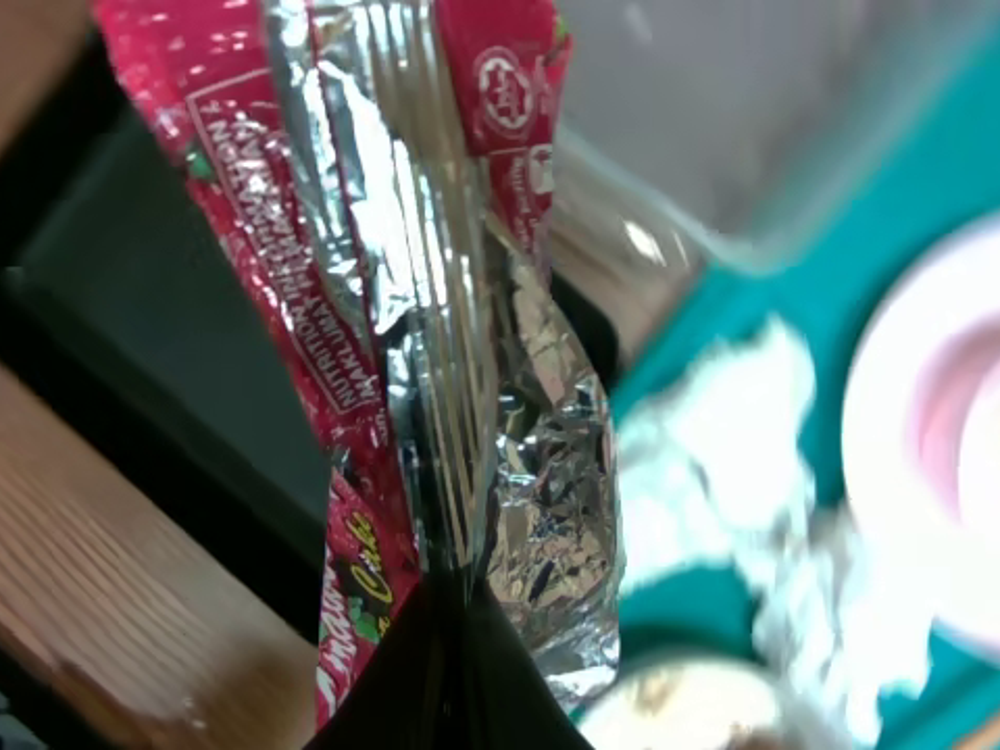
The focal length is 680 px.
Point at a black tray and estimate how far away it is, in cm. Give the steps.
Position in the image: (80, 269)
Edges: (6, 152), (287, 622)
Span in pixels = √((287 - 6)² + (622 - 152)²) = 548 px
True span ≈ 27.0 cm
Distance = focal length · true span / span in pixels = 680 · 27.0 / 548 = 33.5 cm
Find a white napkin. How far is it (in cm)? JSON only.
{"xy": [713, 469], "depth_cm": 29.2}
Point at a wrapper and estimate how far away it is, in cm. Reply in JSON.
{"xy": [353, 115], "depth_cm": 7.6}
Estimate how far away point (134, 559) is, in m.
0.334
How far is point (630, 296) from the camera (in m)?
0.311
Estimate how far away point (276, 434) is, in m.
0.327
